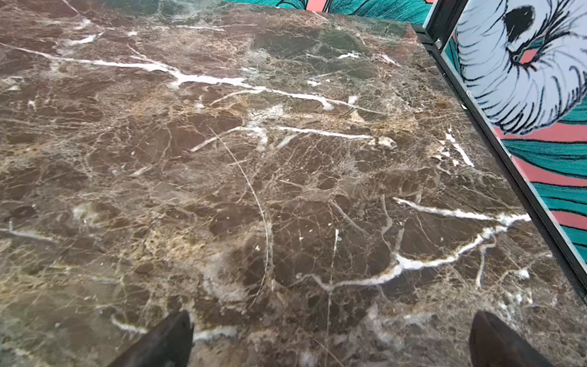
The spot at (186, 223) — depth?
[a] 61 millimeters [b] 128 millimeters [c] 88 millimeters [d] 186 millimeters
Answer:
[d]
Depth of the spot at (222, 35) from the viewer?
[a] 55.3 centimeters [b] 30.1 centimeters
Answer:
[b]
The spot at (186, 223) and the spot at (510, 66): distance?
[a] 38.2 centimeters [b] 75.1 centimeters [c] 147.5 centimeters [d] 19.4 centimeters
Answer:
[a]
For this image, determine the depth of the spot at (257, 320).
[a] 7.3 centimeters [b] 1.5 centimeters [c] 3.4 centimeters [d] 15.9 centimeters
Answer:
[d]
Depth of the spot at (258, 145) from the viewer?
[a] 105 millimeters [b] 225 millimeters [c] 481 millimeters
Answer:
[b]
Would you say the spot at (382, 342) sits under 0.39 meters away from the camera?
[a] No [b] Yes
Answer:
[b]
